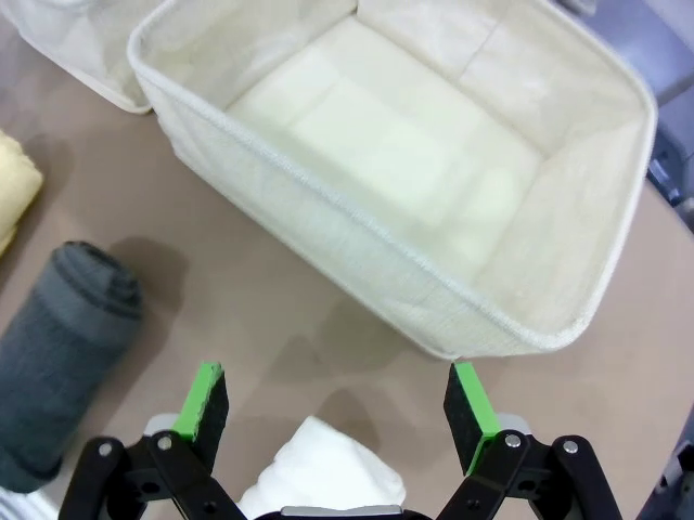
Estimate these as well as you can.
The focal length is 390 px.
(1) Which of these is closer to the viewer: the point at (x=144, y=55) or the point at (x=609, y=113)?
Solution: point at (x=144, y=55)
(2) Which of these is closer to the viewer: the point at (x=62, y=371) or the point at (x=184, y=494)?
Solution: point at (x=184, y=494)
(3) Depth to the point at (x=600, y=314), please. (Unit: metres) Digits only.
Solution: 0.295
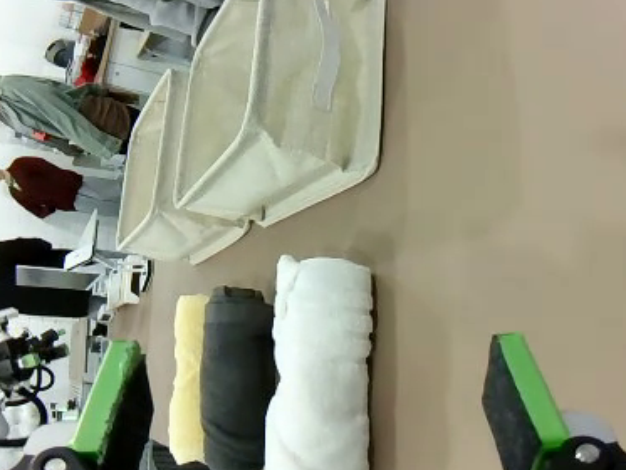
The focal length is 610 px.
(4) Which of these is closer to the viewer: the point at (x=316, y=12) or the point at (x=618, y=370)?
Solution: point at (x=618, y=370)
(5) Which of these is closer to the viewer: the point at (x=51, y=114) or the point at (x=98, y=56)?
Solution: point at (x=51, y=114)
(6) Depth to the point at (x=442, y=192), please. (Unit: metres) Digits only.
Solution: 0.462
